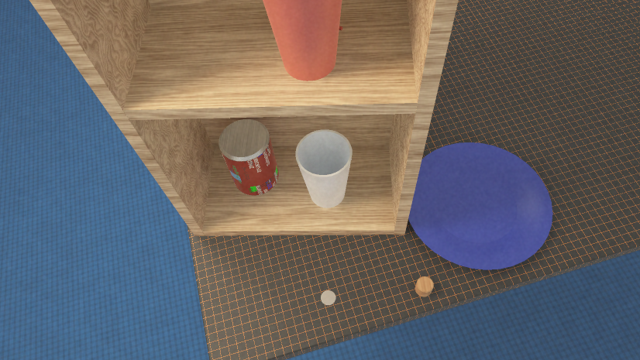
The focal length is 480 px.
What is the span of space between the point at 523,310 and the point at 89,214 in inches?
58.22

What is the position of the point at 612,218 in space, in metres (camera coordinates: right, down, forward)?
(0.441, 0.059, 0.734)

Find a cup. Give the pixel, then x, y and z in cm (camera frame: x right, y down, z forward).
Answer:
[325, 160], at (0.8, -3.0, 73.9)

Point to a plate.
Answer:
[480,206]

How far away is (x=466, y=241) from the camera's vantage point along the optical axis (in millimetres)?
725

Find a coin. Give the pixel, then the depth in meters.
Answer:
(328, 297), 0.696 meters

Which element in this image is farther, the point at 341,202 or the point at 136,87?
the point at 341,202

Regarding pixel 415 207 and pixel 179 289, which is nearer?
pixel 415 207

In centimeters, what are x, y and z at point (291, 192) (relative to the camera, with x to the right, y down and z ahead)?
(-4.5, 2.0, 77.1)

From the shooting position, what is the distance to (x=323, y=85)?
1.604ft

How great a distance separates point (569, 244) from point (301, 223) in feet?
1.305

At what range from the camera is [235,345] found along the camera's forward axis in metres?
0.671

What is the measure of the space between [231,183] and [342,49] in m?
0.352

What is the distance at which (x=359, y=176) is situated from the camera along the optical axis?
2.552ft

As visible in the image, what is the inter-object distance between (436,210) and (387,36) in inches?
12.92

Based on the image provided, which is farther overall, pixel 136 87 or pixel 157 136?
pixel 157 136

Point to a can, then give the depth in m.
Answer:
(249, 156), 0.679 m

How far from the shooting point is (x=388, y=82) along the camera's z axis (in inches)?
19.12

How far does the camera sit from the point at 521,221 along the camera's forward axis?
2.408ft

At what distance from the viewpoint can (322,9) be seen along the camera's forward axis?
41.0 cm

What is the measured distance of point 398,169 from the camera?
656 mm
